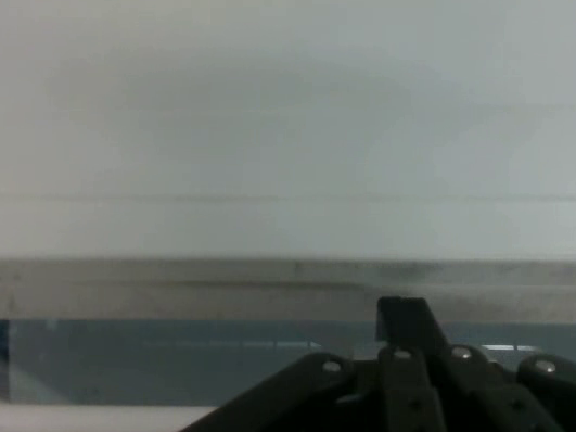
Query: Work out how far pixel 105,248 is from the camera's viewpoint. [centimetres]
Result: roughly 19.7 centimetres
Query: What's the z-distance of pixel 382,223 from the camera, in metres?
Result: roughly 0.196 metres
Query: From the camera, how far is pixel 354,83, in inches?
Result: roughly 8.6 inches
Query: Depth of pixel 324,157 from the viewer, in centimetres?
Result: roughly 20.7 centimetres
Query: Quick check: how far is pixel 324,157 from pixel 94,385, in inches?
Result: roughly 13.1 inches
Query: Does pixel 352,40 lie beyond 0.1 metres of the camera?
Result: yep
